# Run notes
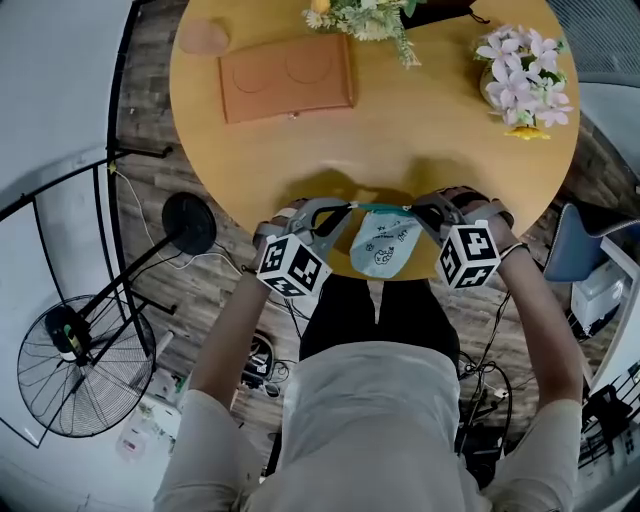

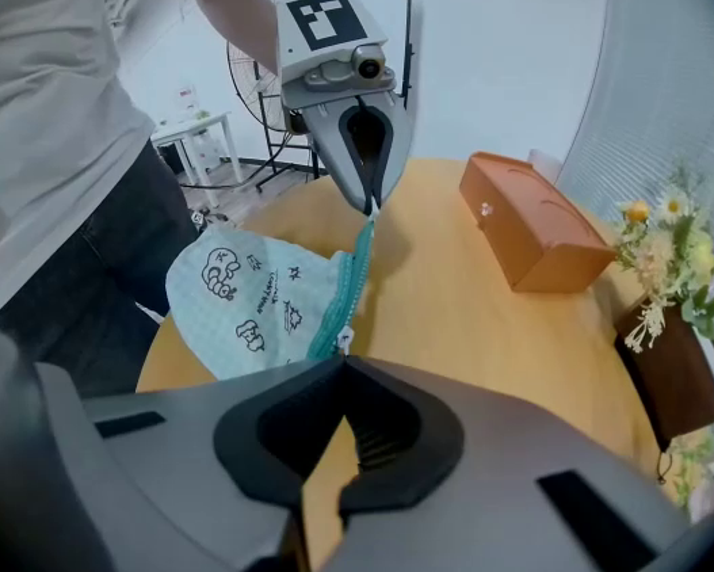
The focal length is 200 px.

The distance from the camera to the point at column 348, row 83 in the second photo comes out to 12.1 cm.
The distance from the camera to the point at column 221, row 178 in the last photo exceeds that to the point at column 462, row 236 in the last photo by 167.7 cm.
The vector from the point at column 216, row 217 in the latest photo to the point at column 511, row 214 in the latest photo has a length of 196.2 cm.
